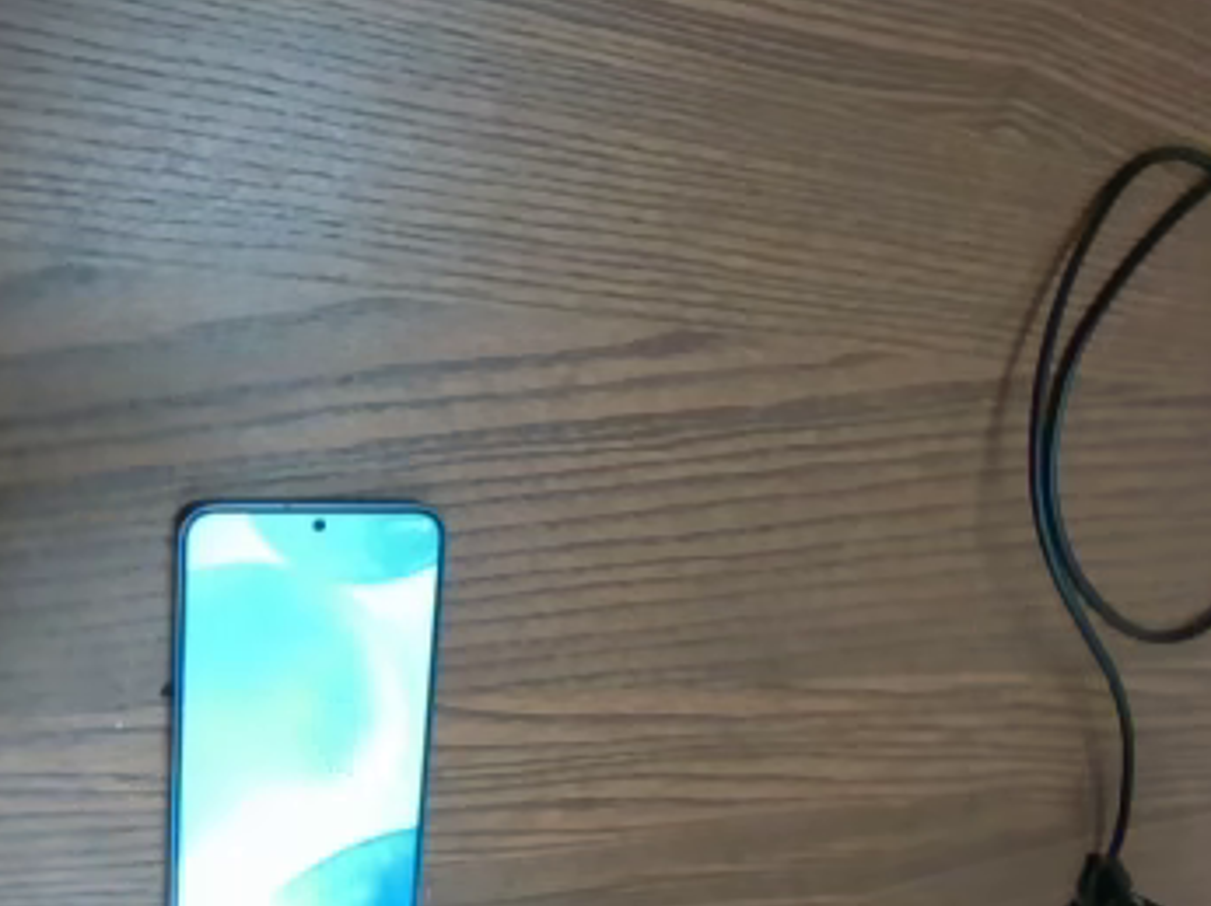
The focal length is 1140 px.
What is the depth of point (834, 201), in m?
0.373
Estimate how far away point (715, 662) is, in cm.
39.7
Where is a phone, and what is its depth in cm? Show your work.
Location: (306, 585)
Endpoints: (174, 762), (426, 766)
Apparent size = √((426 - 174)² + (766 - 762)²) = 252 px
True size ≈ 7.4 cm
Distance from the camera = focal length × true size / apparent size = 1140 × 7.4 / 252 = 33.5 cm
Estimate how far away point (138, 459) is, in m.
0.301
